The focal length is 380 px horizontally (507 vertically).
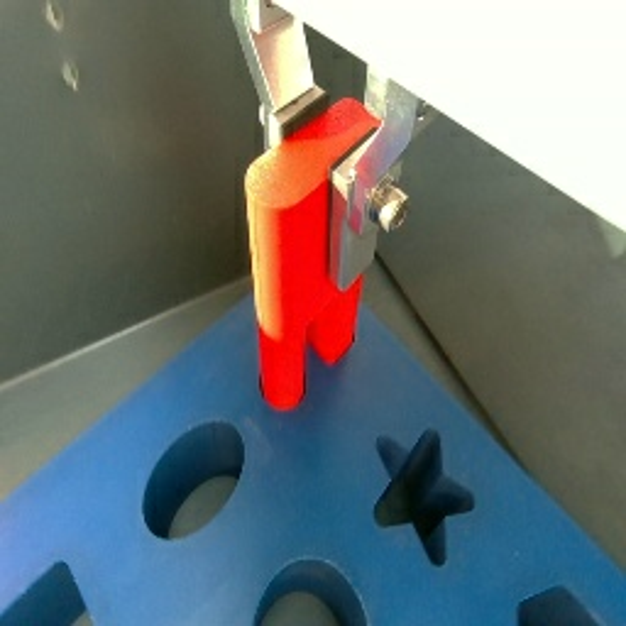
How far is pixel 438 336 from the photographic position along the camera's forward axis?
0.866ft

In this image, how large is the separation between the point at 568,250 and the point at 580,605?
14.2cm

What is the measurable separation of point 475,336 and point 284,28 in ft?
0.636

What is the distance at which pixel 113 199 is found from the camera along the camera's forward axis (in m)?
0.216

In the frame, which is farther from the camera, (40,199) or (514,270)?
(514,270)

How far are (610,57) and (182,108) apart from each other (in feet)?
0.683

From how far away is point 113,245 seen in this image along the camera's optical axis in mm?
226

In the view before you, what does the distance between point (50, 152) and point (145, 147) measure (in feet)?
0.151

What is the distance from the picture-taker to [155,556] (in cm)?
14.4

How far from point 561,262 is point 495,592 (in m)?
0.150

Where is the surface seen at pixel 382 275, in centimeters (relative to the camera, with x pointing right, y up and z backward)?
(6.0, 2.2, -29.7)

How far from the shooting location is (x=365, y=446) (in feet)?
0.572

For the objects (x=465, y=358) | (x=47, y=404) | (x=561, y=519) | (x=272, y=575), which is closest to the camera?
(x=272, y=575)

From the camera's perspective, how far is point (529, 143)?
0.062m

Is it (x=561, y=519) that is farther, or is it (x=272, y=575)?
(x=561, y=519)

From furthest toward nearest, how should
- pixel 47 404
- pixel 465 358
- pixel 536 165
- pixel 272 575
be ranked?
pixel 465 358 > pixel 47 404 > pixel 272 575 > pixel 536 165

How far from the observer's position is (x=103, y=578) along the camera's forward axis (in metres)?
0.139

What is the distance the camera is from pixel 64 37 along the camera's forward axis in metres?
0.179

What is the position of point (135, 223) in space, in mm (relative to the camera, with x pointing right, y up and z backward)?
(-102, 40, -228)

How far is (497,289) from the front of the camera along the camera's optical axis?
0.244m

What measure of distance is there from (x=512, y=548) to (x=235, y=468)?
132mm

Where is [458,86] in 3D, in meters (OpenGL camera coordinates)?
(0.027, 0.030, -0.067)

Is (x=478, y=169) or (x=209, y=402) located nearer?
(x=209, y=402)
